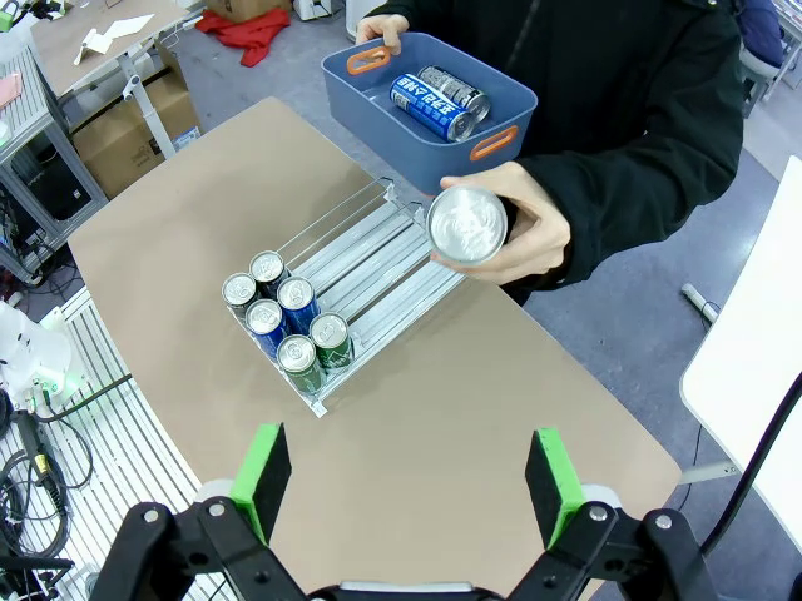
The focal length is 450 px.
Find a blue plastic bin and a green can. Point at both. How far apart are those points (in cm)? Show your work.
Blue plastic bin: pixel (364, 71), depth ≈ 62.3 cm
Green can: pixel (330, 334), depth ≈ 59.1 cm
Gap in the image plane ≈ 40.0 cm
Depth gap = 62.3 - 59.1 = 3.2 cm
Distance = √(gap in the image plane² + depth gap²) = √(40.0² + 3.2²) = 40.1 cm
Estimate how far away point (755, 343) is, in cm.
75.8
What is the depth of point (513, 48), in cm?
60.2
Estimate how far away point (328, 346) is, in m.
0.585
